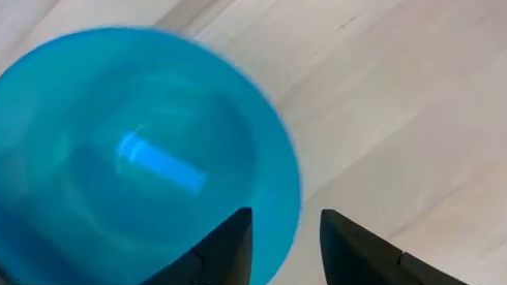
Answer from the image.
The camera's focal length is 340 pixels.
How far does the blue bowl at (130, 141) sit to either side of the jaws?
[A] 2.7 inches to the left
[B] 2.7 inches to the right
A
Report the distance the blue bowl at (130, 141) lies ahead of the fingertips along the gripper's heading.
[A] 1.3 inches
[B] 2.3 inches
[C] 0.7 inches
B
